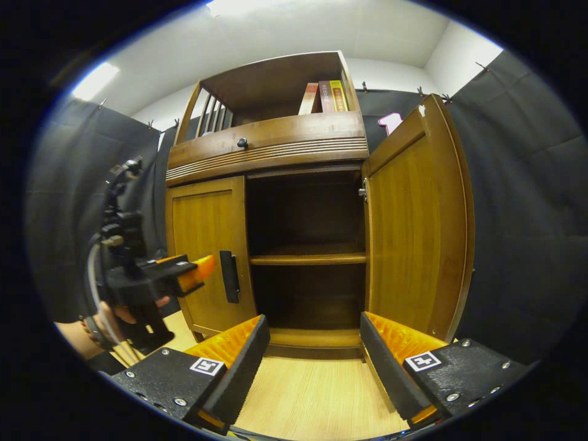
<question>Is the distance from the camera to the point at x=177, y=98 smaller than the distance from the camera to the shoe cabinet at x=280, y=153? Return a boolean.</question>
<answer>false</answer>
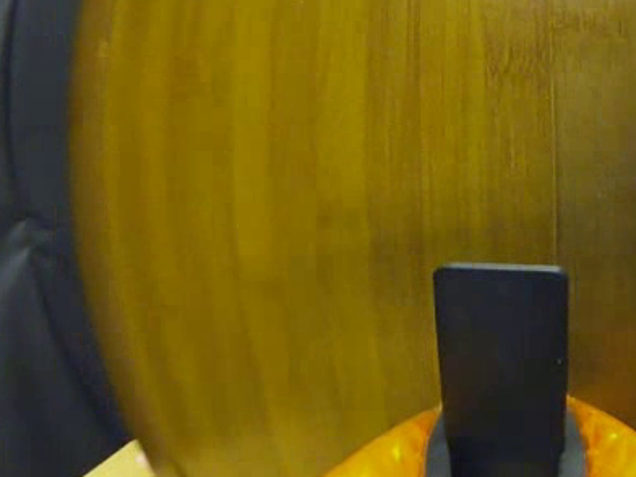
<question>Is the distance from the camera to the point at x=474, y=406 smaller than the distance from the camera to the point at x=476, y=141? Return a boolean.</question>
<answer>true</answer>
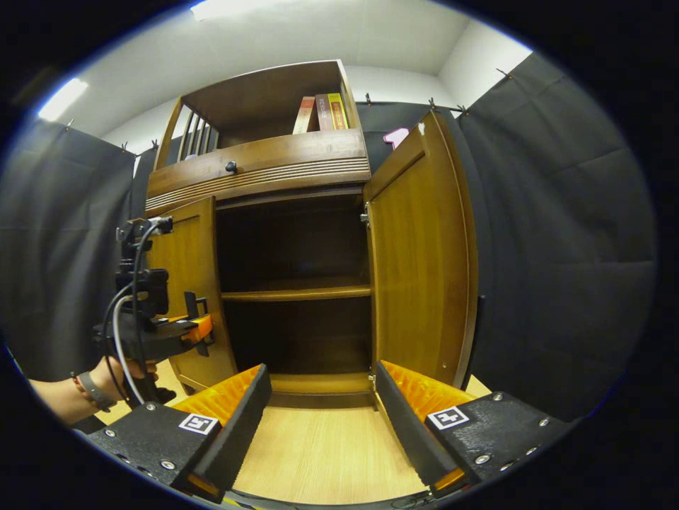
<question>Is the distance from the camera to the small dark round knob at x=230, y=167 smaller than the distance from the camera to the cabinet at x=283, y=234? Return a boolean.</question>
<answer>true</answer>
